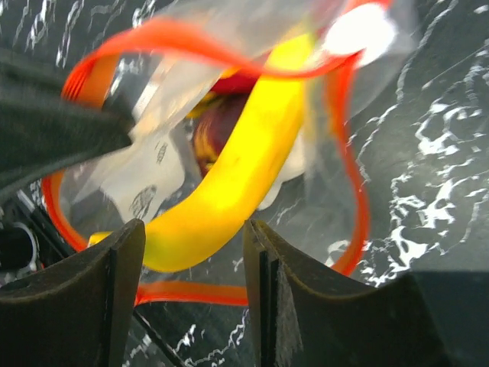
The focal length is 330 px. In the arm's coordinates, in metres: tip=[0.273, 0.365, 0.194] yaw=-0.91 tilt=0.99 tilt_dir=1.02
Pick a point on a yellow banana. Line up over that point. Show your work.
Yellow banana: pixel (189, 232)
Spot straight below the gripper: (212, 221)
Gap right in the picture ≈ -0.010 m
Gap up in the picture ≈ -0.005 m
Picture right, in the arm's axes = (cos(yaw), sin(yaw)) = (cos(-0.91), sin(-0.91)) = (0.614, -0.790)
Picture up, in the arm's axes = (-sin(yaw), cos(yaw)) = (0.790, 0.614)
Move = gap right * picture right + gap up * picture up = -0.010 * (0.614, -0.790) + (-0.005) * (0.790, 0.614) = (-0.010, 0.005) m
Goal = tip + move = (0.273, 0.365) + (-0.010, 0.005) = (0.263, 0.370) m
Length of the move = sqrt((-0.010)^2 + 0.005^2) = 0.011 m
Lined up before the move (within 0.02 m)? 0.011 < 0.02, so yes
